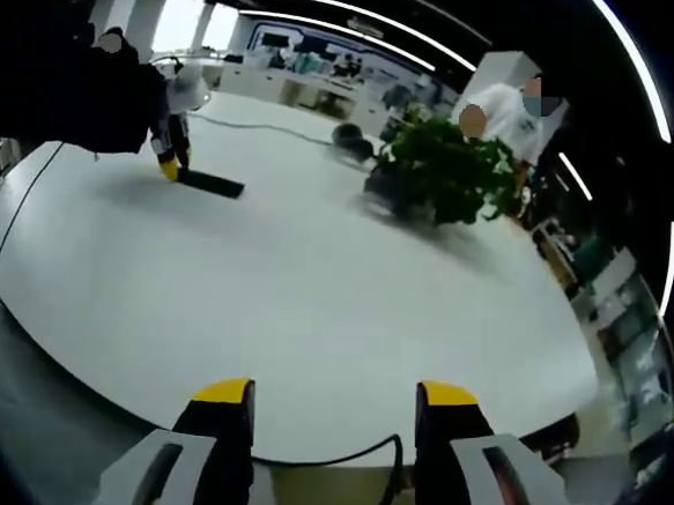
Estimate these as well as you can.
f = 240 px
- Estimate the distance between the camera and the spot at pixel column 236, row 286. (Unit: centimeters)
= 27.0
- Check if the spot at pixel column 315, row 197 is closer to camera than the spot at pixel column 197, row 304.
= No
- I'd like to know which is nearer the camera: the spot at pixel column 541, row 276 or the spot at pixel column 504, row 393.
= spot at pixel column 504, row 393
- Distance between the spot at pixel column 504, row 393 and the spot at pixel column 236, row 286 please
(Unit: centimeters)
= 45.2
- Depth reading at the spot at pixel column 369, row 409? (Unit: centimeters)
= 22.0
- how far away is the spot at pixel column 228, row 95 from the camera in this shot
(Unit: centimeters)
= 87.6
